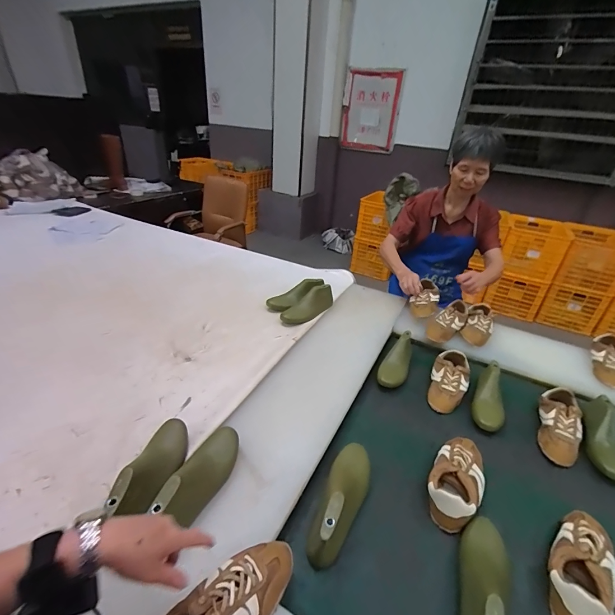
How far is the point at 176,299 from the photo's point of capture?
117.6 centimetres

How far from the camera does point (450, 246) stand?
149.8cm

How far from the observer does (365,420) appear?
2.736 feet

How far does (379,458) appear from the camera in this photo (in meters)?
0.744

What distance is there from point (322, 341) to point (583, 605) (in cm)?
71.8

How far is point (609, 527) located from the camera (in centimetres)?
66.5

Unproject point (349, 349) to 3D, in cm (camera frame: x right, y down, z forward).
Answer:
(12.9, 12.9, 101.3)

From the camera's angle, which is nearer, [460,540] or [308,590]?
[308,590]

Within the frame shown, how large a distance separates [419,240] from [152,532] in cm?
144.3

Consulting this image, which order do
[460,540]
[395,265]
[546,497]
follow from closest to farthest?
1. [460,540]
2. [546,497]
3. [395,265]

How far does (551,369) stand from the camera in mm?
1039

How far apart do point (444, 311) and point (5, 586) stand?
116.2 centimetres

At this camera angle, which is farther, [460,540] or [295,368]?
[295,368]

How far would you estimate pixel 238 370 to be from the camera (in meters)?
0.902

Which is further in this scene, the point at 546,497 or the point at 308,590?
the point at 546,497

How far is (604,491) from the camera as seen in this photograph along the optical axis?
0.733 m

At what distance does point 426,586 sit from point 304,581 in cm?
20.5

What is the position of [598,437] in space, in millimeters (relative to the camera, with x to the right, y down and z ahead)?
(713, 318, 813)

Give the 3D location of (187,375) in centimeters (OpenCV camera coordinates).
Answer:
(-31.8, 18.0, 87.9)

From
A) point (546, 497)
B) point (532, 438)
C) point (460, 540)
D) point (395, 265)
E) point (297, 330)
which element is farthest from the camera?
point (395, 265)

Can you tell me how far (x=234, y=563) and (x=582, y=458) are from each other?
827 mm

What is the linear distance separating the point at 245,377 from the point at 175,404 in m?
0.181

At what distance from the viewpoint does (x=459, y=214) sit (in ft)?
4.809
